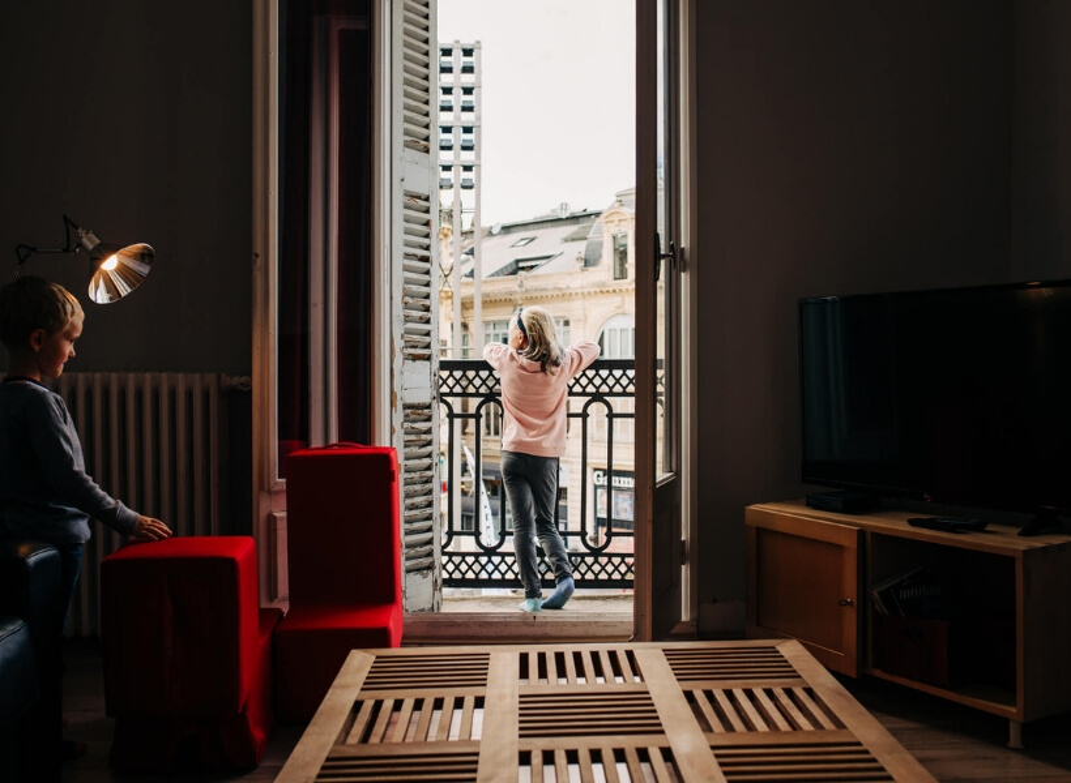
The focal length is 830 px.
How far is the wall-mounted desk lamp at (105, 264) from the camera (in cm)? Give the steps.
Opposite edges: (16, 245), (138, 288)
True size across the line of sight ≈ 36.1 cm
Apparent size = √((138 − 16)² + (288 − 245)²) = 129 px
Depth = focal length × true size / apparent size = 830 × 36.1 / 129 = 232.3 cm
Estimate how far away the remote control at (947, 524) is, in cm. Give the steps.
Opposite edges: (907, 521), (986, 528)
True size across the line of sight ≈ 23.1 cm
Apparent size = √((986 − 907)² + (528 − 521)²) = 79 px
Depth = focal length × true size / apparent size = 830 × 23.1 / 79 = 242.7 cm
